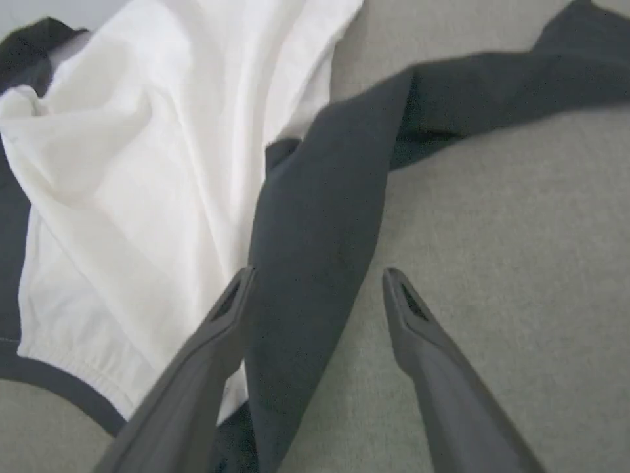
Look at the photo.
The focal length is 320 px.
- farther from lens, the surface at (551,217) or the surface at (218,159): the surface at (218,159)
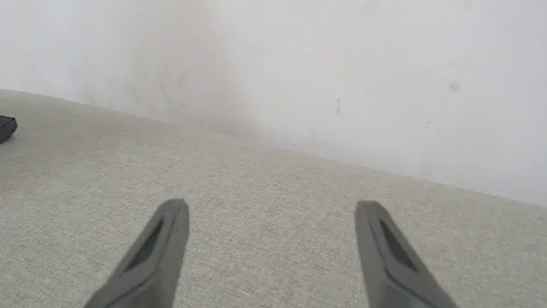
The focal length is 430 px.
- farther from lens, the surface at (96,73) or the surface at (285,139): the surface at (96,73)
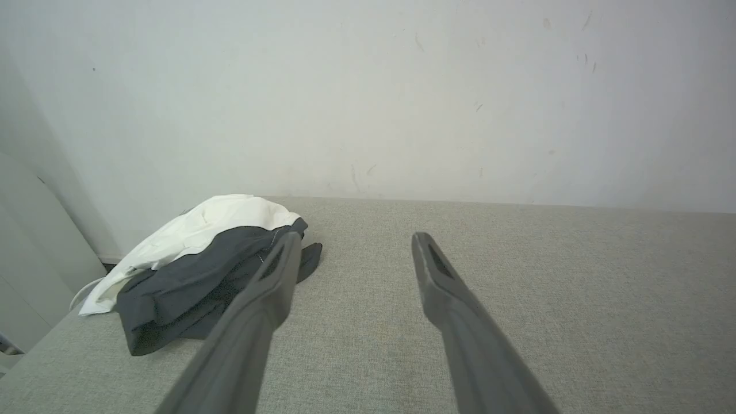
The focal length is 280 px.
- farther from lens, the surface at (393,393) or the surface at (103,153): the surface at (103,153)
